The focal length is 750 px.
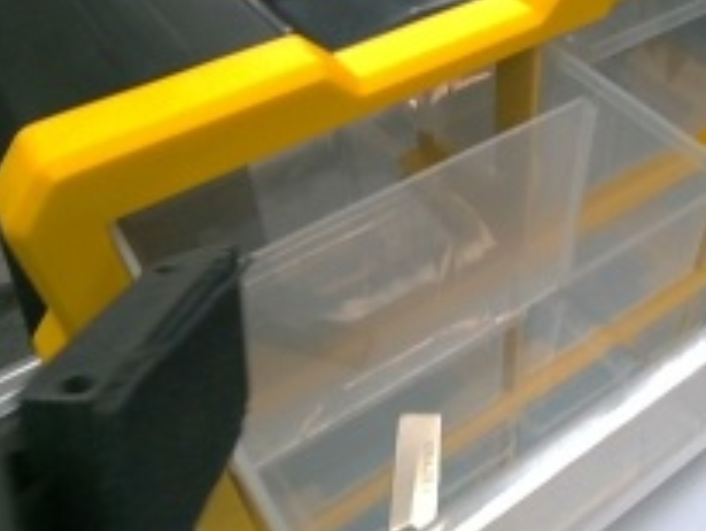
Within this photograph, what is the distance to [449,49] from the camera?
0.17 m

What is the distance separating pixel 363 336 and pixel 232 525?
10.0cm

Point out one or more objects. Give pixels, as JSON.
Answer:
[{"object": "clear drawer", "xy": [518, 401]}]

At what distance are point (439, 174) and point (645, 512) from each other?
12.20 inches

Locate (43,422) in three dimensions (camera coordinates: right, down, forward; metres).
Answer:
(-0.027, 0.014, 0.069)

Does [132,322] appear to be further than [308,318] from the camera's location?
No

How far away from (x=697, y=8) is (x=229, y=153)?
0.487ft

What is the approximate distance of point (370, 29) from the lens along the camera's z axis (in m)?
0.18

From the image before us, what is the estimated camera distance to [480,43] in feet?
0.58

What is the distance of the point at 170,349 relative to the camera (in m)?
0.08

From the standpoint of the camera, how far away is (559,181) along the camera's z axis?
0.19m

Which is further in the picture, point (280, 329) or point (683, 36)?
point (683, 36)

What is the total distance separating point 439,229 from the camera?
18.2 centimetres

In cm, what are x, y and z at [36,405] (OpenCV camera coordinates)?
(-2.7, 1.2, 6.8)

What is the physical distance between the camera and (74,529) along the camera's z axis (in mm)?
70

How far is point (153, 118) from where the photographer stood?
0.491 ft

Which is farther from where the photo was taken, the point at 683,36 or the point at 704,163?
the point at 683,36

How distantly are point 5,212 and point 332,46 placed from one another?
0.08 meters
